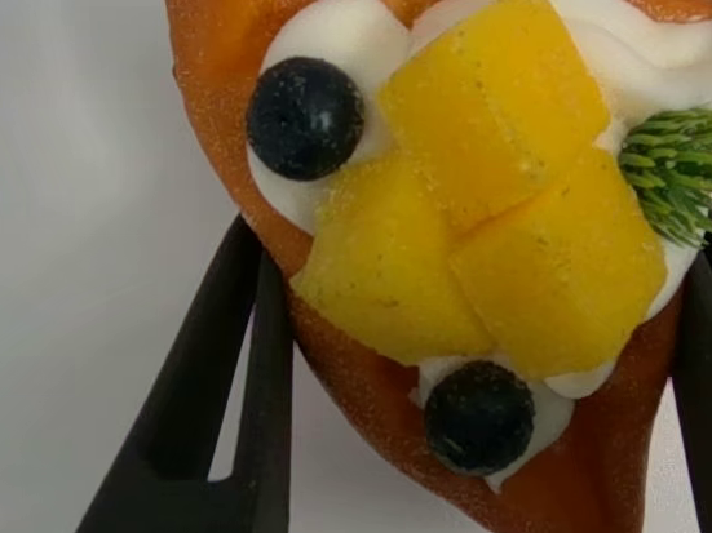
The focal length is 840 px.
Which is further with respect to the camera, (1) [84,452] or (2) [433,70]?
(1) [84,452]

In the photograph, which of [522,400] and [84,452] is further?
[84,452]

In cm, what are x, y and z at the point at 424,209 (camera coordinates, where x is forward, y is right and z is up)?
(9.1, 0.8, 0.6)

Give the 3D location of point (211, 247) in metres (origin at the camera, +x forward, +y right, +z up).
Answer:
(0.159, -0.027, 0.004)

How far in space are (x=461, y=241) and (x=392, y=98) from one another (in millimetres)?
17

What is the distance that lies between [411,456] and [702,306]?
0.146 ft

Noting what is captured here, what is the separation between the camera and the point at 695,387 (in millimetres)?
104

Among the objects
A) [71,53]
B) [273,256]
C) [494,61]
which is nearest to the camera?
[494,61]

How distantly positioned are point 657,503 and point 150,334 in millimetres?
101

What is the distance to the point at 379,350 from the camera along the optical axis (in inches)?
3.95

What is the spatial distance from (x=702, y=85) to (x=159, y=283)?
10.4 centimetres

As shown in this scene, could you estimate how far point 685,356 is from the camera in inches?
4.28

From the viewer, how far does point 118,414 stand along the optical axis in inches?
6.35

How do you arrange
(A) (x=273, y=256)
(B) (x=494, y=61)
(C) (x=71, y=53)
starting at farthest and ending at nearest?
1. (C) (x=71, y=53)
2. (A) (x=273, y=256)
3. (B) (x=494, y=61)

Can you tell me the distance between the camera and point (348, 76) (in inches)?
3.72

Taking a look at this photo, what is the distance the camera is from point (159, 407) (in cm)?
9.5

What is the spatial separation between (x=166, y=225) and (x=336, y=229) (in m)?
0.07

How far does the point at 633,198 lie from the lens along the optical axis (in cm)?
9.3

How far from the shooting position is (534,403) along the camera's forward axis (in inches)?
4.03

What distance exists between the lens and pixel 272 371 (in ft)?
0.34

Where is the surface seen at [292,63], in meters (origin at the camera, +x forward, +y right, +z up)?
(0.093, -0.007, 0.022)

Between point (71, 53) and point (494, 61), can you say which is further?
point (71, 53)
